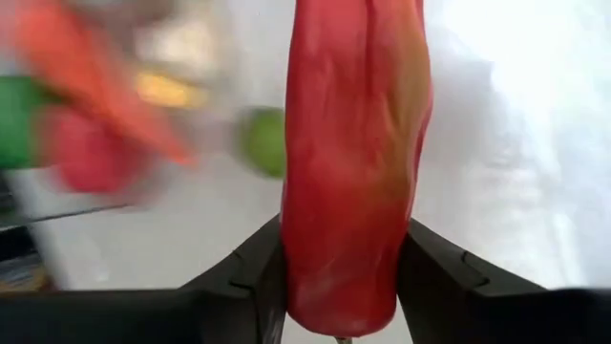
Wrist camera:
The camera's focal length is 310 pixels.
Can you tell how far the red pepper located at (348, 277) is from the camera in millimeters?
Estimated at 82 millimetres.
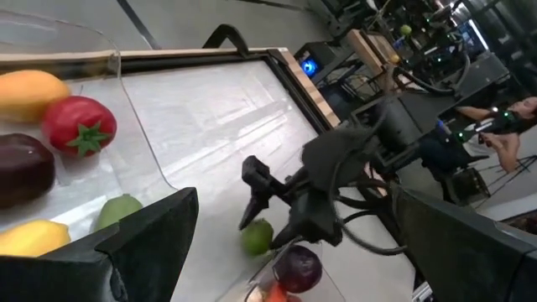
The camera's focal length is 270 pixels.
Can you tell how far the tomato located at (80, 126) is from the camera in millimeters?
Estimated at 280 millimetres.
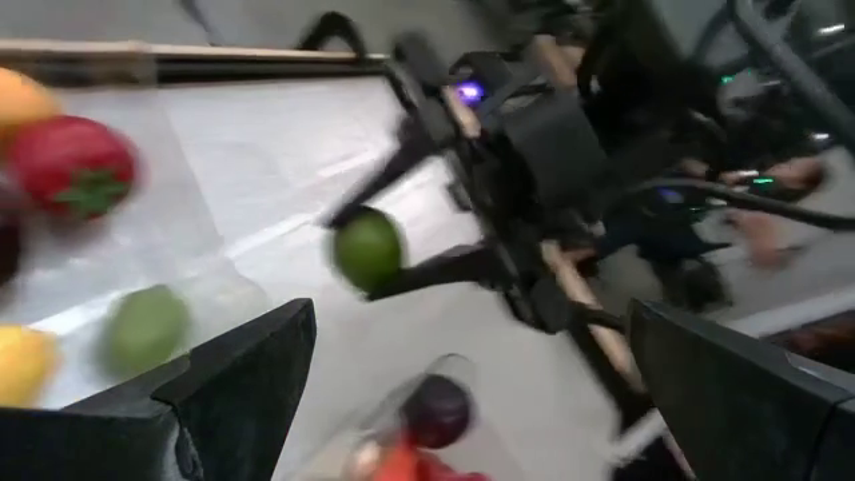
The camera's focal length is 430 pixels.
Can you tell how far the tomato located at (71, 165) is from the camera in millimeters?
Estimated at 261 millimetres.
